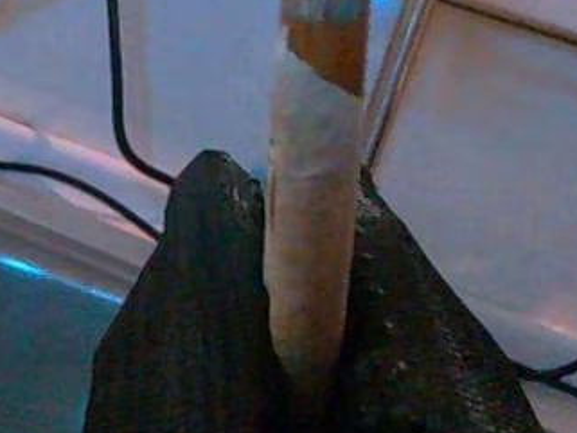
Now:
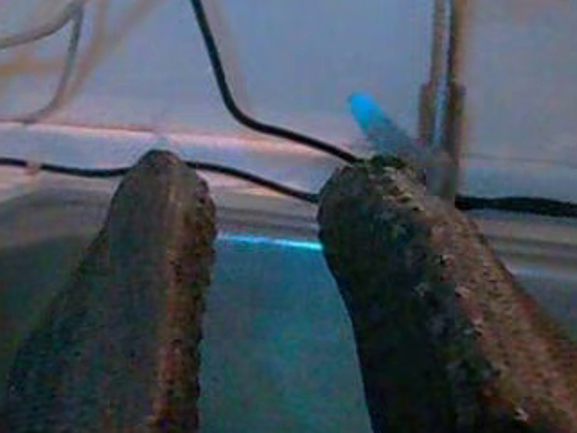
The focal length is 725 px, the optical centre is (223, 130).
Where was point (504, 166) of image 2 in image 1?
hidden
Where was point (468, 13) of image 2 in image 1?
[404, 104]
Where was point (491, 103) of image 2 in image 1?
[401, 204]
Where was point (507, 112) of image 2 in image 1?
[415, 218]
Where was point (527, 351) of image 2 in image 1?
on the gripper
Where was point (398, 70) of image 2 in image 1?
hidden
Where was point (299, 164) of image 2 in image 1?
hidden
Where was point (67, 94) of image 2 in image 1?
out of view
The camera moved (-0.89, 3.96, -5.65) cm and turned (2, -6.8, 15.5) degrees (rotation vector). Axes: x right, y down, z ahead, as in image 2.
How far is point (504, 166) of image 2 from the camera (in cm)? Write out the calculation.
In image 1: hidden, so can't triangulate
Estimated depth ≈ 47.3 cm
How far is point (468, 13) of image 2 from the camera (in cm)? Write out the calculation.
In image 1: (404, 104)
Lens distortion: small
Corrected for the turn = (404, 104) rotated by (-2, 6.8, -15.5) degrees = (486, 68)
Disparity in y = 68 - 13 = 55 px
Pixels from centre = 68 - 130 = -62 px
Depth = (focal length · move down - pixels from centre · move ahead) / disparity = (725 · 3.96 - (-62) · (-5.65)) / 55 = (2871 - 350.3) / 55 = 2520.7 / 55 = 45.8 cm
